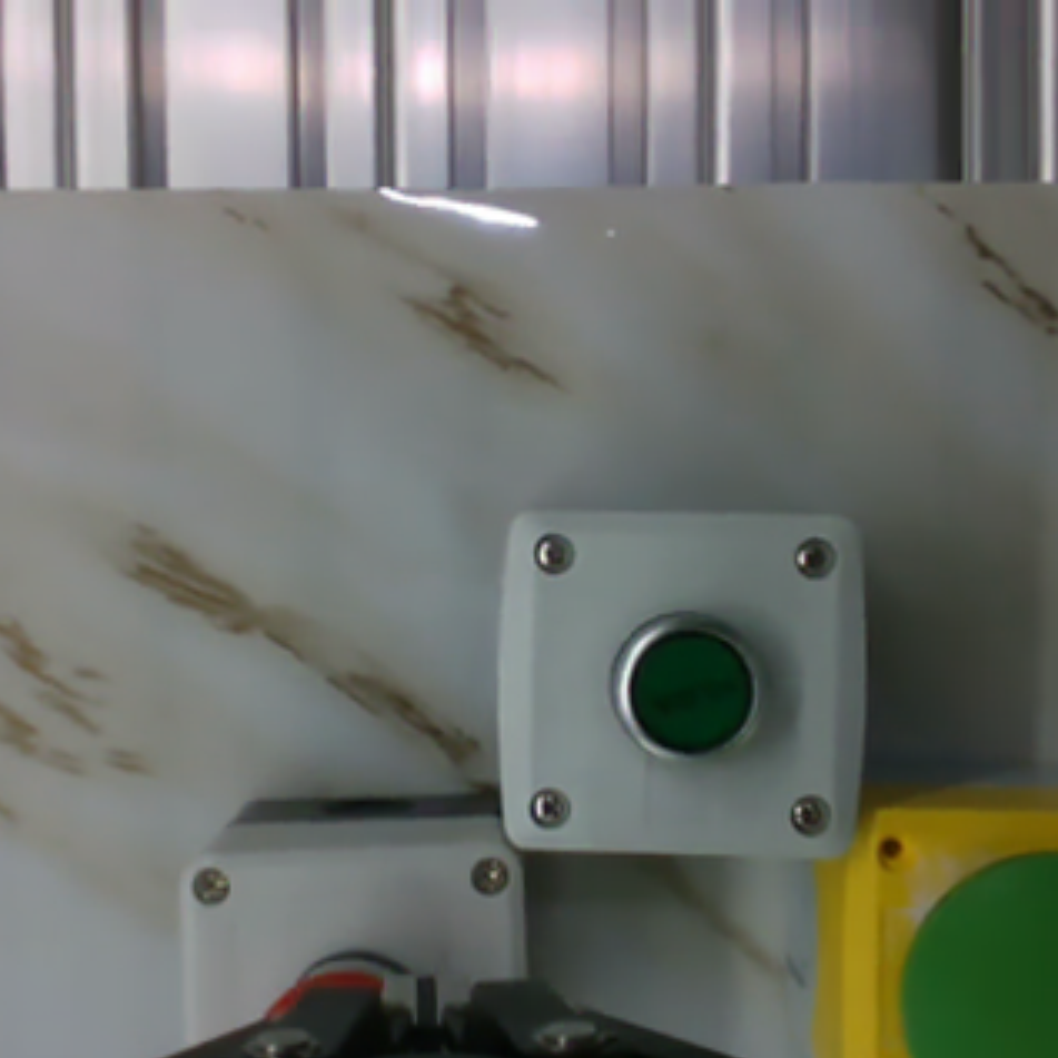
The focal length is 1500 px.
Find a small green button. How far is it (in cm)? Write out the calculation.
Location: (692, 682)
Edges: (625, 690), (752, 690)
Size in the image = 752 - 625 = 127 px
Actual size: about 2.4 cm
Depth = focal length * actual size / size in the image = 1500 * 2.4 / 127 = 28.3 cm
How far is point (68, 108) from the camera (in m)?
0.37
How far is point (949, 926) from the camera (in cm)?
29.1
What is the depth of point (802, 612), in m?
0.30
